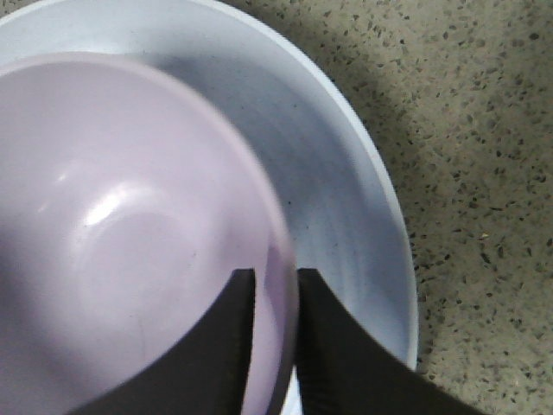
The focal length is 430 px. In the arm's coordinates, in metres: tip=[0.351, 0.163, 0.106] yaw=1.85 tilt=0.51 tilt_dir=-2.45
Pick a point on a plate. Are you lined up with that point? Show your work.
Plate: pixel (317, 153)
Going straight down, the gripper lands at: (276, 301)
Error right in the picture ~ 0.009 m
Error up in the picture ~ 0.045 m
Picture right, in the arm's axes = (cos(yaw), sin(yaw)) = (cos(1.85), sin(1.85)) = (-0.276, 0.961)
Picture up, in the arm's axes = (-sin(yaw), cos(yaw)) = (-0.961, -0.276)
Move = error right * picture right + error up * picture up = 0.009 * (-0.276, 0.961) + 0.045 * (-0.961, -0.276) = (-0.046, -0.004) m
Target = tip + move = (0.351, 0.163) + (-0.046, -0.004) = (0.305, 0.159) m
Distance to move = sqrt((-0.046)**2 + (-0.004)**2) = 0.046 m
Lined up (within 0.02 m)? 0.046 >= 0.02, so no
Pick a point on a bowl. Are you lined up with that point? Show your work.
Bowl: pixel (136, 198)
Going straight down, the gripper lands at: (276, 301)
Error right in the picture ~ -0.069 m
Error up in the picture ~ 0.032 m
Picture right, in the arm's axes = (cos(yaw), sin(yaw)) = (cos(1.85), sin(1.85)) = (-0.276, 0.961)
Picture up, in the arm's axes = (-sin(yaw), cos(yaw)) = (-0.961, -0.276)
Move = error right * picture right + error up * picture up = -0.069 * (-0.276, 0.961) + 0.032 * (-0.961, -0.276) = (-0.012, -0.075) m
Target = tip + move = (0.351, 0.163) + (-0.012, -0.075) = (0.339, 0.088) m
Distance to move = sqrt((-0.012)**2 + (-0.075)**2) = 0.076 m
Lined up (within 0.02 m)? 0.076 >= 0.02, so no
